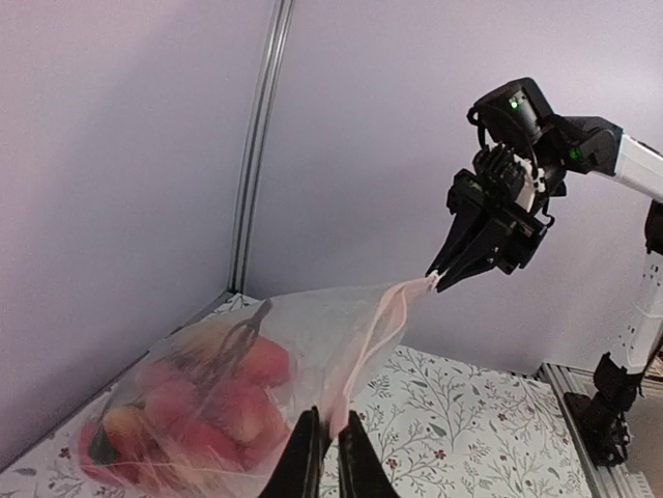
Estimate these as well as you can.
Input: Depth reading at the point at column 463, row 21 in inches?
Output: 21.7 inches
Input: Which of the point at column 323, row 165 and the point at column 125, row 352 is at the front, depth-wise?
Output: The point at column 125, row 352
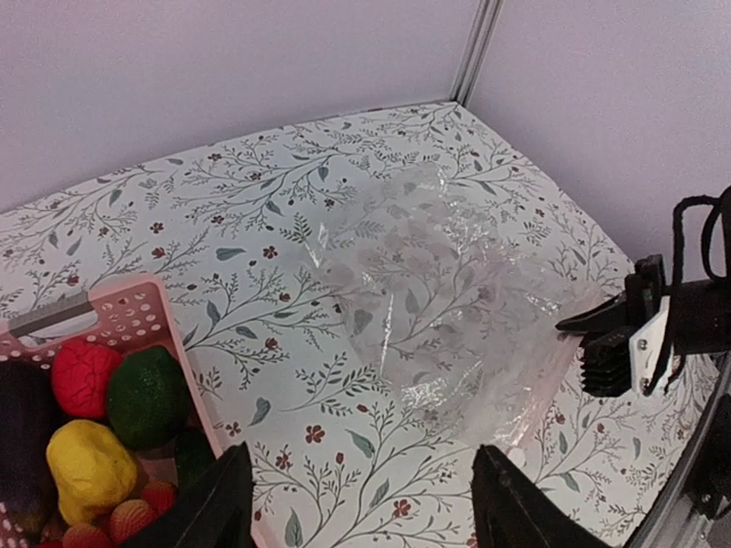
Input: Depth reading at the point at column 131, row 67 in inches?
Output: 15.0 inches
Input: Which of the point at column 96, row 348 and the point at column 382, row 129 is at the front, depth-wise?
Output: The point at column 96, row 348
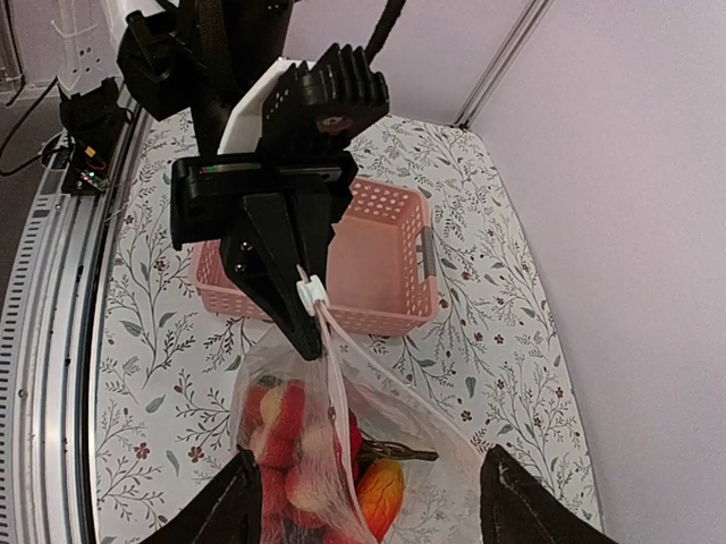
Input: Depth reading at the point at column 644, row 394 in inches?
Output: 17.9 inches
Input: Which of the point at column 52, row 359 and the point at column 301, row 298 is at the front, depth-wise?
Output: The point at column 301, row 298
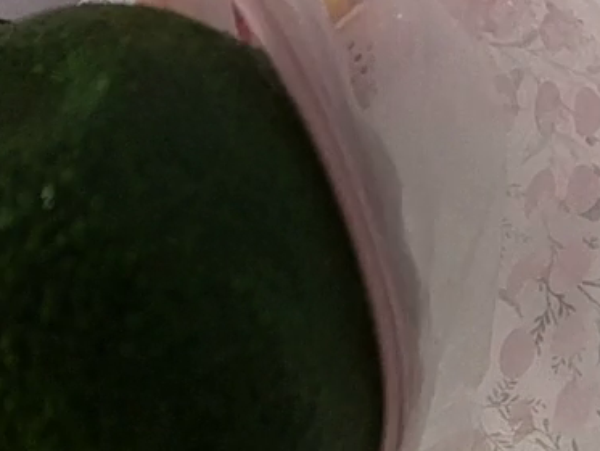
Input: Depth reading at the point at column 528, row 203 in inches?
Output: 12.1 inches
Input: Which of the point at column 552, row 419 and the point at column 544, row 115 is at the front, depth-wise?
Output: The point at column 552, row 419
